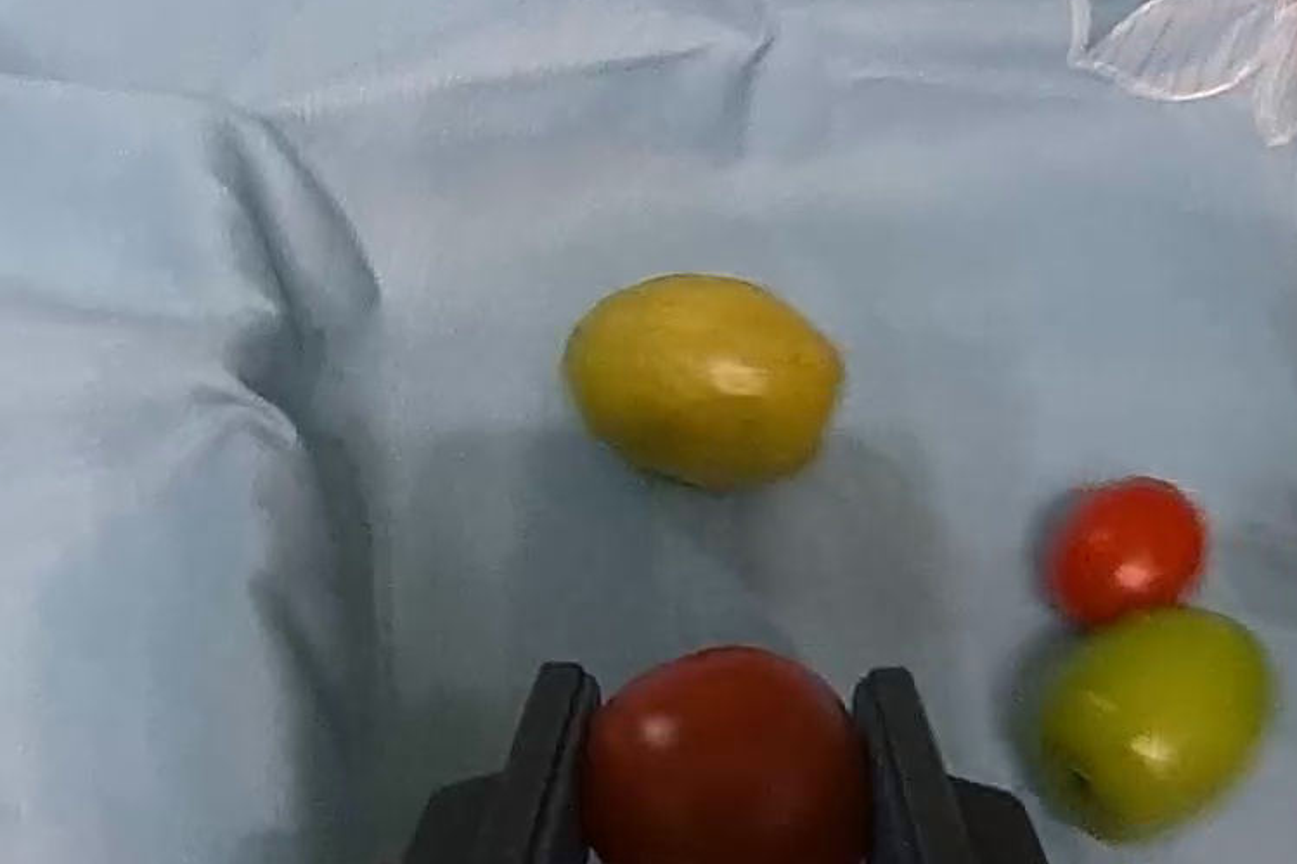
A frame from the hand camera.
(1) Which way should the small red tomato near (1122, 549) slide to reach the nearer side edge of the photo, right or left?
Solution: right
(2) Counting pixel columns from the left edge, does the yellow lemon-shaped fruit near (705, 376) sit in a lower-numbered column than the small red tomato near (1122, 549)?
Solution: yes
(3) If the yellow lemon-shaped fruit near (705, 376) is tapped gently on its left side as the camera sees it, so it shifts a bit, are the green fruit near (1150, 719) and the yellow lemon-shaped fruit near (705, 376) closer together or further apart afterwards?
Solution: closer together
